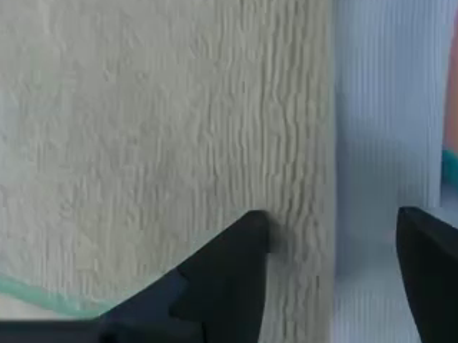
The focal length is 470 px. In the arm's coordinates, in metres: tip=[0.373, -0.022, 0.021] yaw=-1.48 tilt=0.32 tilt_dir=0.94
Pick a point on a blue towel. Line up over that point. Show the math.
Blue towel: pixel (398, 30)
Where the gripper would land: (337, 214)
Error right in the image ≈ 0.014 m
Error up in the image ≈ 0.048 m
Image right, in the arm's axes = (cos(yaw), sin(yaw)) = (cos(-1.48), sin(-1.48)) = (0.091, -0.996)
Image up, in the arm's axes = (-sin(yaw), cos(yaw)) = (0.996, 0.091)
Move = error right × image right + error up × image up = 0.014 × (0.091, -0.996) + 0.048 × (0.996, 0.091) = (0.049, -0.010) m
Goal = tip + move = (0.373, -0.022) + (0.049, -0.010) = (0.422, -0.032) m
Length of the move = √(0.049² + (-0.010)²) = 0.050 m
Already lined up (within 0.02 m)? 0.050 ≥ 0.02, so no
